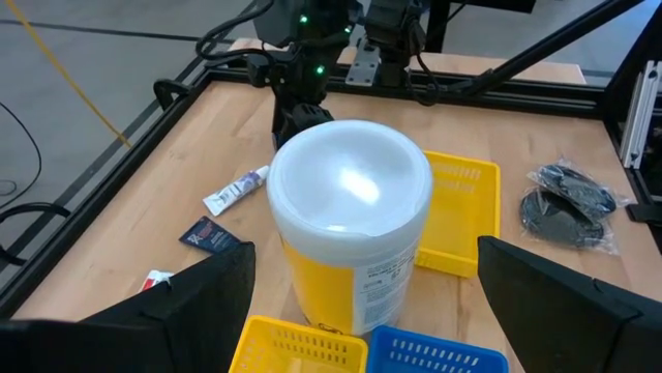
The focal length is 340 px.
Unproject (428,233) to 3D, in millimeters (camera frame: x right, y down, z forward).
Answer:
(122, 56, 430)

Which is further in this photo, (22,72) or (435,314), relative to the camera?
(22,72)

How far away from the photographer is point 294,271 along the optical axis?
249 millimetres

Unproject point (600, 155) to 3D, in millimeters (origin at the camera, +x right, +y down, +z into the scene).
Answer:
(403, -52, 500)

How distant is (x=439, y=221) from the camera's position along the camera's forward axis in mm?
441

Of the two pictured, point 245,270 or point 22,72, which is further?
point 22,72

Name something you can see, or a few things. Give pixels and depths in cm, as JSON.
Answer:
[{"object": "white tub", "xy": [352, 224], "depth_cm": 18.7}]

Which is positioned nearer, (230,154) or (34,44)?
(230,154)

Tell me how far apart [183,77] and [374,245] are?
248.6cm

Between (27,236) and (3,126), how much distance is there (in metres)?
1.03

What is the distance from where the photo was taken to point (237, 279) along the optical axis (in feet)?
0.29

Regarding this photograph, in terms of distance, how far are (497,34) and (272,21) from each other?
2428 millimetres

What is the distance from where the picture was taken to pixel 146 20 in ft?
9.60

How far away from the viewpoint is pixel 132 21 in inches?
115.56

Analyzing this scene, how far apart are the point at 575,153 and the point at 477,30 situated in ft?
7.22

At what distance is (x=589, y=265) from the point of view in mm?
389

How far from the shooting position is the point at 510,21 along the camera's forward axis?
2.40m

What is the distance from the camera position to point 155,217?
461 millimetres
